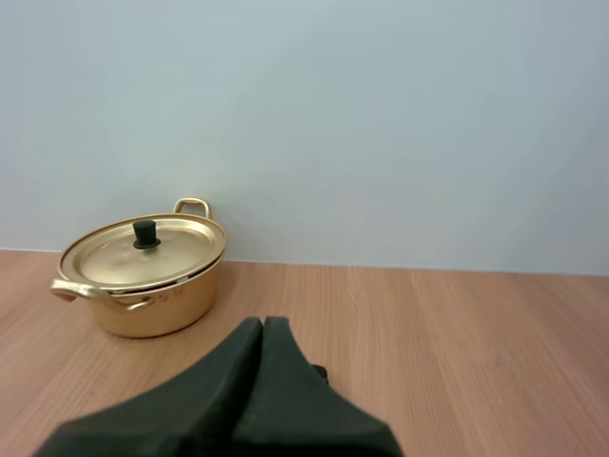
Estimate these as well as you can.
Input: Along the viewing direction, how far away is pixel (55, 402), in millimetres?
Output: I'd estimate 303 mm.
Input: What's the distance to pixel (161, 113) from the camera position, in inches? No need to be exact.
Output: It's about 17 in away.
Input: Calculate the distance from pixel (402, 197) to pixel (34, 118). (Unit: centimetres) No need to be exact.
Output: Approximately 47 cm.
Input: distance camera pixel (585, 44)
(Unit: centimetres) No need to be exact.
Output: About 37 cm.
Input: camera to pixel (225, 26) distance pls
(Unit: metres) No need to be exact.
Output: Around 0.39 m.
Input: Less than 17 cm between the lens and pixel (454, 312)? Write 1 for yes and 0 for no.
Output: 0
